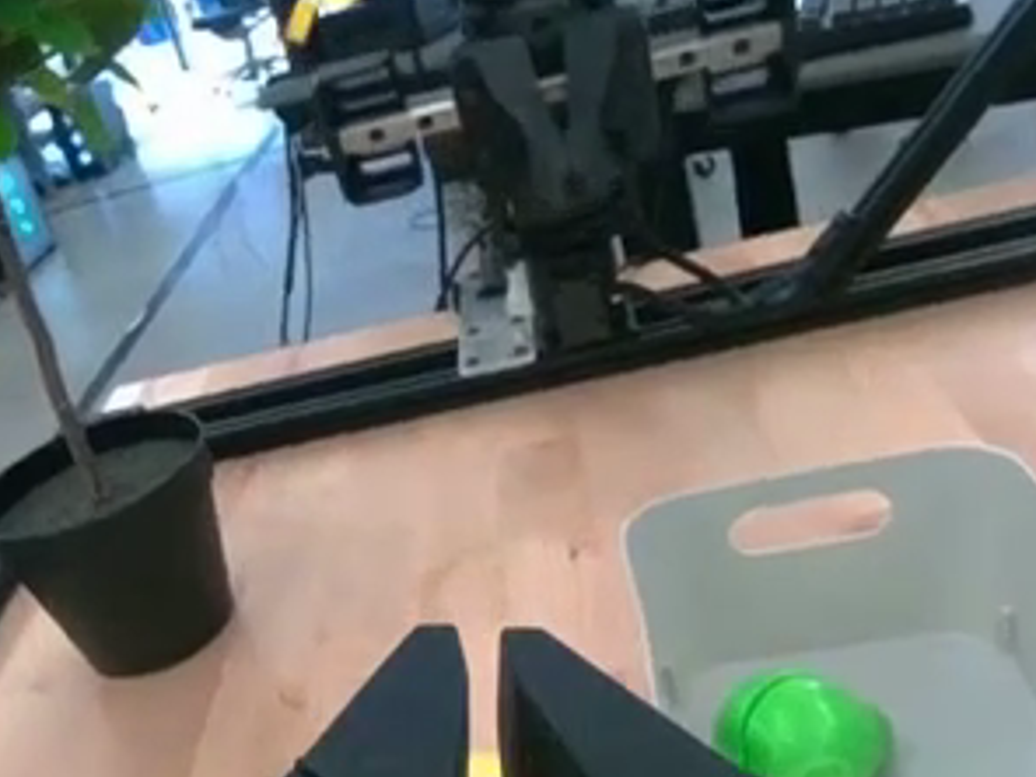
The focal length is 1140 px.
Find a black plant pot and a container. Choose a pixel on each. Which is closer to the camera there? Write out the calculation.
Black plant pot: pixel (120, 565), depth: about 52.0 cm
Container: pixel (901, 579), depth: about 42.9 cm
Compare the depths: 42.9 < 52.0
Closer: container
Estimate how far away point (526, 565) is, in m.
0.559
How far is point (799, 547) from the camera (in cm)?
42.9
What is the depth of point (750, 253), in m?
0.802
